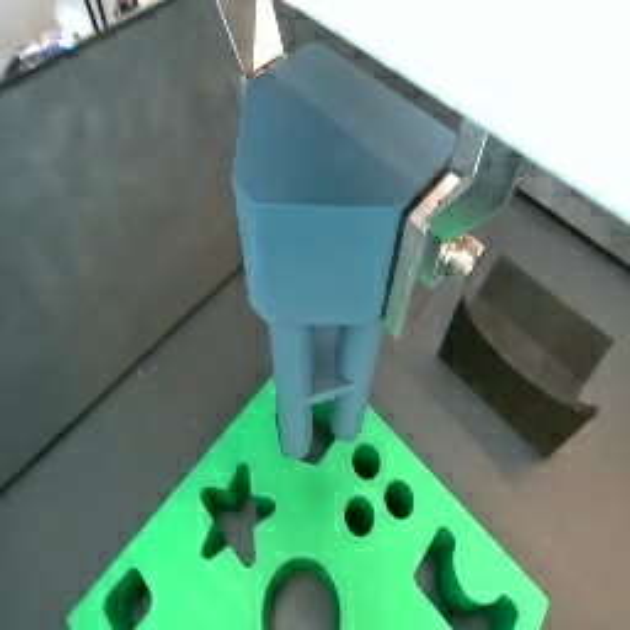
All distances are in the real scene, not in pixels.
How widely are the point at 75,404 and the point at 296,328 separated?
0.971 feet

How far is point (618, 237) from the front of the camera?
1.447 ft

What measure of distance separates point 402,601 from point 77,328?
32.8 centimetres

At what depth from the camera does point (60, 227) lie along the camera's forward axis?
0.348 meters

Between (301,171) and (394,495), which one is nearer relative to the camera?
(301,171)

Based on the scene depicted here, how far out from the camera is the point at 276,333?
0.570 feet

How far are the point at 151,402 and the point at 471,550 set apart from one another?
0.295 metres

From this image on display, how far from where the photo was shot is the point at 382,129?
14.1cm

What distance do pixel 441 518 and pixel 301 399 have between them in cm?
15.0

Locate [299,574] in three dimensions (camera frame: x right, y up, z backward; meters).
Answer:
(-0.007, -0.152, -0.303)

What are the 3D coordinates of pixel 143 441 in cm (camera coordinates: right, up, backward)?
(-15.3, -8.7, -35.9)

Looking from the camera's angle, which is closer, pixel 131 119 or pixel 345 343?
pixel 345 343

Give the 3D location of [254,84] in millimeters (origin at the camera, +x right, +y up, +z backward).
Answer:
(-20, 67, -147)

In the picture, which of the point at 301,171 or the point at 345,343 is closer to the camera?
the point at 301,171

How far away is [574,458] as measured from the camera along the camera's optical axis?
1.143 ft

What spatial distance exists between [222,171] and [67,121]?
0.147 m

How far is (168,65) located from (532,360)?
0.431 metres

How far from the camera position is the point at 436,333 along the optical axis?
408mm

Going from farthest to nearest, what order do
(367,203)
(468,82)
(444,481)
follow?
(444,481) → (367,203) → (468,82)

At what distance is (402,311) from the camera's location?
14.6 centimetres

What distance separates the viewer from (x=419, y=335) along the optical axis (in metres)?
0.407

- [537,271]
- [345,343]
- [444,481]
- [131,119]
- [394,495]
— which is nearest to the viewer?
[345,343]

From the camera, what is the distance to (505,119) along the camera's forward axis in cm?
7.2
